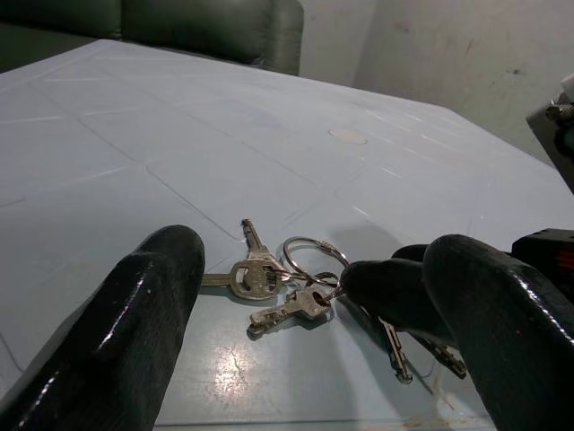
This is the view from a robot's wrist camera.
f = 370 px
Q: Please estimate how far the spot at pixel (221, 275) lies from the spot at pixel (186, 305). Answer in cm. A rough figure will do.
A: Around 8 cm
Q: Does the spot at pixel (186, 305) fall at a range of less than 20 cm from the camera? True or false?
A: True
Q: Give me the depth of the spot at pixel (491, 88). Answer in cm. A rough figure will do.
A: Around 99 cm
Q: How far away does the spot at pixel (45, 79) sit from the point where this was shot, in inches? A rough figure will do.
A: Around 15 in
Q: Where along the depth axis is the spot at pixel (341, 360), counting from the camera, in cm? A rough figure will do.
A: Around 15 cm
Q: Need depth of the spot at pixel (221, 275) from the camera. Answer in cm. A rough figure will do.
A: Around 17 cm
